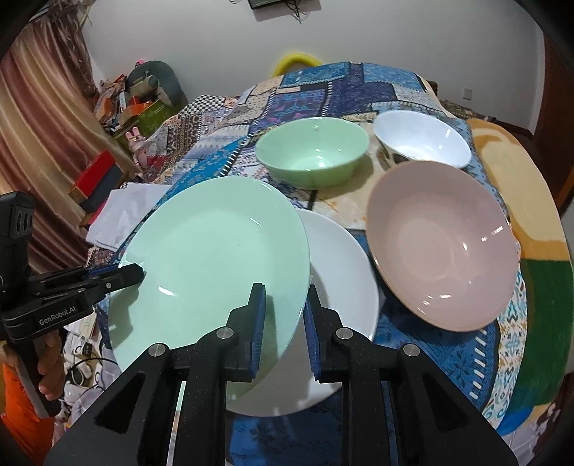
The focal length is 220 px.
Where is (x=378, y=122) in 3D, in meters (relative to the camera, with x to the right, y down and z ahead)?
(0.132, -0.157, 0.250)

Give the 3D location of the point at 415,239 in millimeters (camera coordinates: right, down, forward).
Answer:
(128, 2, 182)

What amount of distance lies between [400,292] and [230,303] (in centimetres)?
11.3

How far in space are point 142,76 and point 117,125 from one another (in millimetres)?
418

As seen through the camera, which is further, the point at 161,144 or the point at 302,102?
the point at 161,144

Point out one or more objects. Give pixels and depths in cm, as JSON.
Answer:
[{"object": "pink bowl", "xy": [441, 244], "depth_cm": 17.4}, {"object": "folded white cloth", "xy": [126, 212], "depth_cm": 64.8}, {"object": "green bowl", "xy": [312, 151], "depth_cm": 30.4}, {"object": "white patterned bowl", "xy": [423, 136], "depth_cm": 25.4}, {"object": "mint green plate", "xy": [215, 244], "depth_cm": 16.1}, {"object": "white plate", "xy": [341, 258], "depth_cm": 17.8}]

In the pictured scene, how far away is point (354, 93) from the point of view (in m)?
0.478

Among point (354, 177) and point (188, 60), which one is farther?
point (188, 60)

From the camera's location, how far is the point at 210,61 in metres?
1.131

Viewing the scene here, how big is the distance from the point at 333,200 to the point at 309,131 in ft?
0.442

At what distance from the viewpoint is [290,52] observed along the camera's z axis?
105.1 cm

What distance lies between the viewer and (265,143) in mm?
279

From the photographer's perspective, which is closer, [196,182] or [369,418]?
[369,418]

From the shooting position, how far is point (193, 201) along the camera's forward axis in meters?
0.183

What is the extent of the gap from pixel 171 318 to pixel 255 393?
0.082m

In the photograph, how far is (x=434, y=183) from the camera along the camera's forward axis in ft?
0.565

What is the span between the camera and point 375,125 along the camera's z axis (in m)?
0.243

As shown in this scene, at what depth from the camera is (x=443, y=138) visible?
0.755 ft
